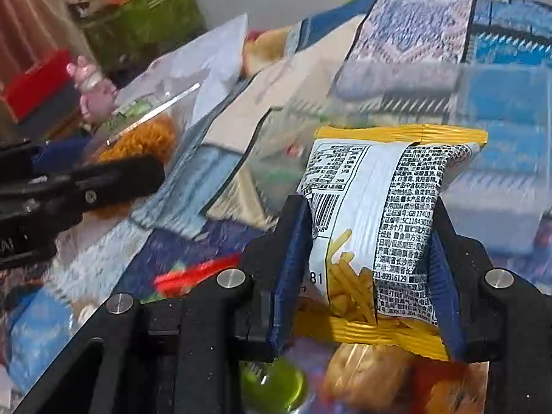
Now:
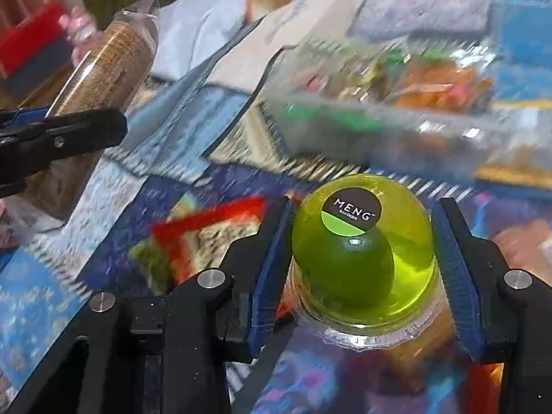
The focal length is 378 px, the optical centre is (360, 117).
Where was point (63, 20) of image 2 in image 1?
[70, 68]
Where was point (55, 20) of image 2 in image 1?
[62, 68]
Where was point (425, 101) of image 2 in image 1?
hidden
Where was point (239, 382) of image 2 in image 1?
hidden
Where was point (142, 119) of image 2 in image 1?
hidden
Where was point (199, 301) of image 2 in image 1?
on the gripper
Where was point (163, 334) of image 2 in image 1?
on the gripper
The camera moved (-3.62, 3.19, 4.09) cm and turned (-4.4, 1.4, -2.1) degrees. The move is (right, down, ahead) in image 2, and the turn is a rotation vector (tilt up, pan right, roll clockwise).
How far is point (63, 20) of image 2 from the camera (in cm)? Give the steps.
Same point in image 1: (70, 68)
Lens distortion: too large to triangulate
Estimated depth ≈ 79.3 cm
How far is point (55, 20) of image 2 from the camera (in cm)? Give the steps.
Same point in image 1: (62, 68)
Lens distortion: too large to triangulate
Estimated depth ≈ 81.6 cm
